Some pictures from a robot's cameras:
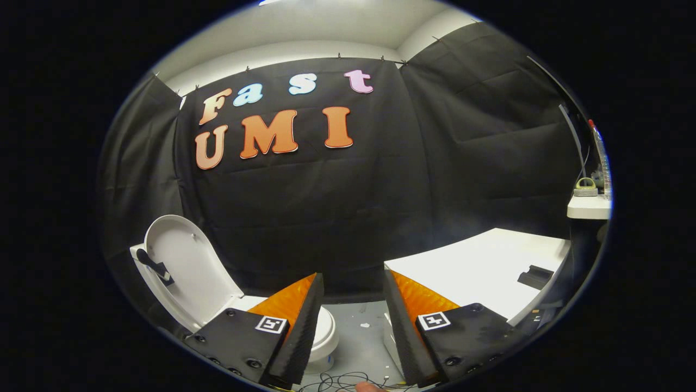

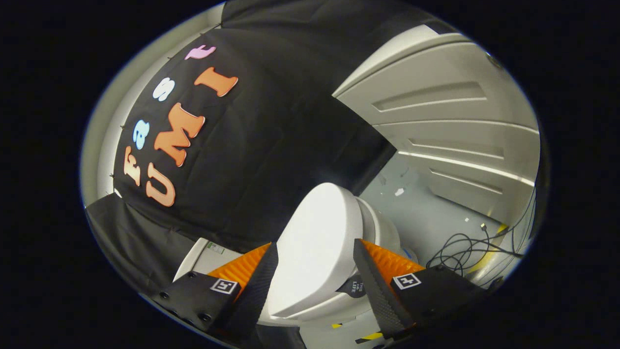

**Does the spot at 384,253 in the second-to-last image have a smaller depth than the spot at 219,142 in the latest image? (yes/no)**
No

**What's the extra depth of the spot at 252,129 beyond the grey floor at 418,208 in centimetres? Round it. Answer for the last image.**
35 cm

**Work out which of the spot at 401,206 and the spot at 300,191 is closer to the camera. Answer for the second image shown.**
The spot at 401,206

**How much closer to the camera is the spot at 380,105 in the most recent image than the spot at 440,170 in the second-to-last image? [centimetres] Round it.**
77 cm

